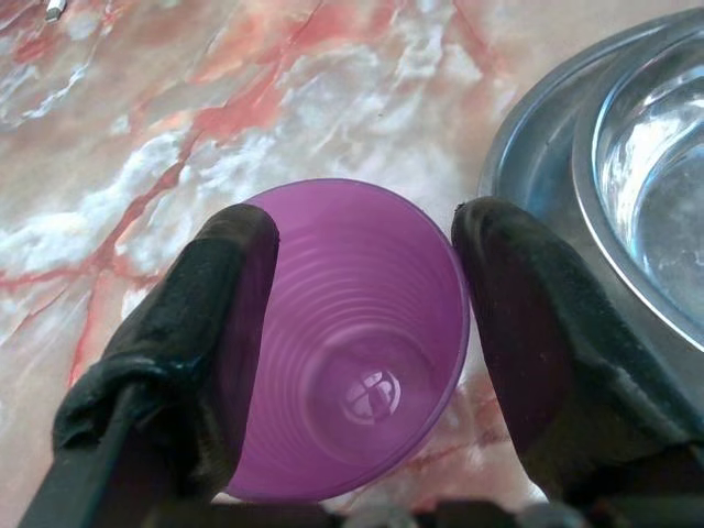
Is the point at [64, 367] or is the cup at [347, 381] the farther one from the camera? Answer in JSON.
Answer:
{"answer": "point at [64, 367]"}
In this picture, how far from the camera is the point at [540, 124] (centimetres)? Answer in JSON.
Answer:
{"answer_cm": 18.9}
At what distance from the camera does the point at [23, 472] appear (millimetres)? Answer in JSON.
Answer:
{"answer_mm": 194}
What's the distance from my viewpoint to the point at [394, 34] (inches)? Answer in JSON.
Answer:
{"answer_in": 11.4}
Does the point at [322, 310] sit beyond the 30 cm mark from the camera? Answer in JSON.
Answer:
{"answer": false}
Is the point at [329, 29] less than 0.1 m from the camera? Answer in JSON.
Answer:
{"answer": false}
